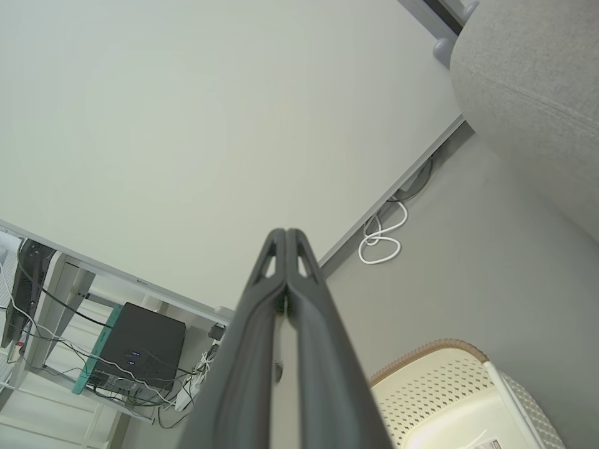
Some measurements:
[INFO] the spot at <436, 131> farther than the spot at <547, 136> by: 19 inches
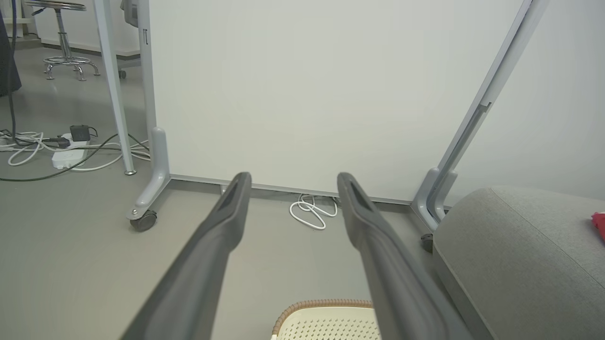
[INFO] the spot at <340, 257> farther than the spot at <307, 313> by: 12 inches
